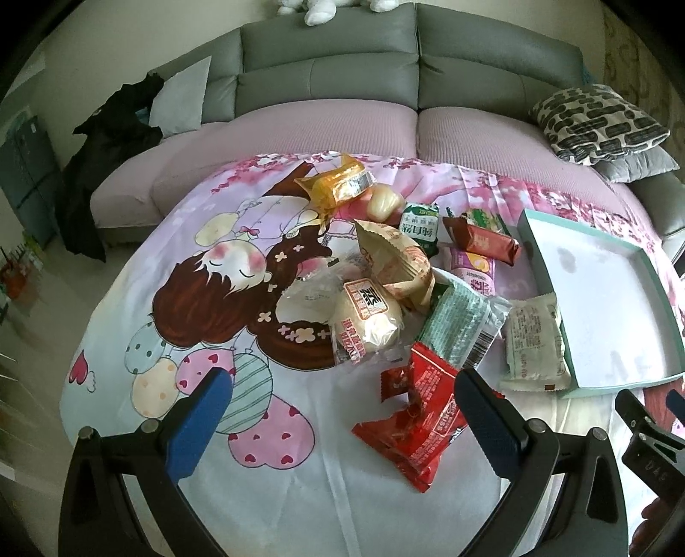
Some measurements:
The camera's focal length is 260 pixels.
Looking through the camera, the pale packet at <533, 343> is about 169 millimeters away.
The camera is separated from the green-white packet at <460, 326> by 168 millimeters.
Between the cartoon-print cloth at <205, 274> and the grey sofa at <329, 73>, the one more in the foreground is the cartoon-print cloth.
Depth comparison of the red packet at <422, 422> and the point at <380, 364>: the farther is the point at <380, 364>.
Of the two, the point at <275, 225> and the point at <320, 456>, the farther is the point at <275, 225>.
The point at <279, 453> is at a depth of 162 millimeters.
